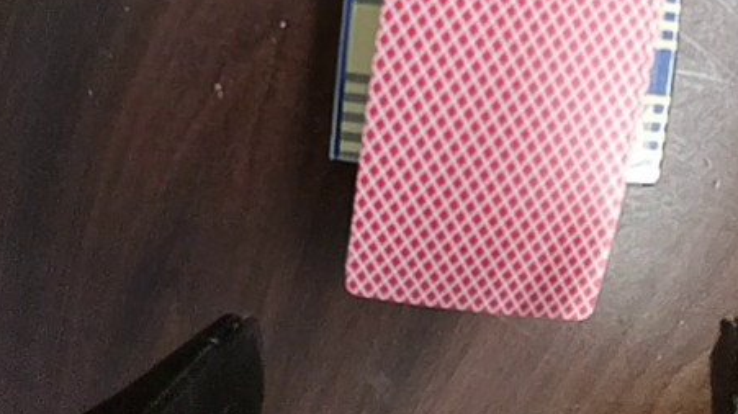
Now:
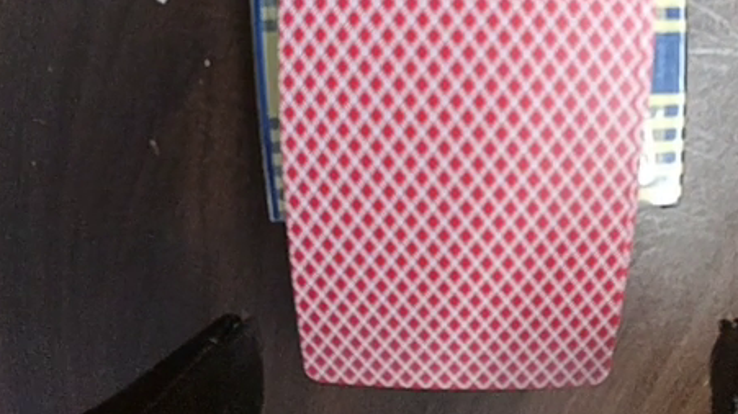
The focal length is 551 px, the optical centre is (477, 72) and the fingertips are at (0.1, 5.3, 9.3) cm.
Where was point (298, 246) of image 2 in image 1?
[366, 172]
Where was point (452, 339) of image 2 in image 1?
[475, 265]
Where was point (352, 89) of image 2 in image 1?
[433, 52]
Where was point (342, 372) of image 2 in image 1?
[378, 287]
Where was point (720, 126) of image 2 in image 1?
[692, 134]
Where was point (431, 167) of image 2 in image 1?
[473, 130]
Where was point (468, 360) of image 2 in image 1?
[485, 285]
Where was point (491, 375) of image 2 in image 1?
[500, 301]
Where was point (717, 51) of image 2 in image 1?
[695, 74]
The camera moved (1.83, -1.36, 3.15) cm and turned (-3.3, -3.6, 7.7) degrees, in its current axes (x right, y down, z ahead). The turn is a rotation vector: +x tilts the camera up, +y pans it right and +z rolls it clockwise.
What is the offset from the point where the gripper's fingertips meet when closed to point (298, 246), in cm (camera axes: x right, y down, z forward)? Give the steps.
In image 1: (366, 172)
Lens distortion: too large to triangulate
Estimated depth ≈ 9.5 cm
Right of the camera ≈ -3.3 cm
Down from the camera ≈ 3.2 cm
From the fingertips = (right, down, depth) - fingertips = (-3.3, 3.2, 9.5) - (0.1, 5.3, 9.3) = (-3.4, -2.1, 0.2) cm
Is that point where the fingertips would close? maybe
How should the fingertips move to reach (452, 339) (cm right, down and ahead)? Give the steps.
In image 1: (475, 265)
Lens distortion: too large to triangulate
Estimated depth ≈ 9.8 cm
Right of the camera ≈ -0.5 cm
Down from the camera ≈ 5.2 cm
From the fingertips = (right, down, depth) - fingertips = (-0.5, 5.2, 9.8) - (0.1, 5.3, 9.3) = (-0.6, -0.1, 0.5) cm
Is that point where the fingertips would close? maybe
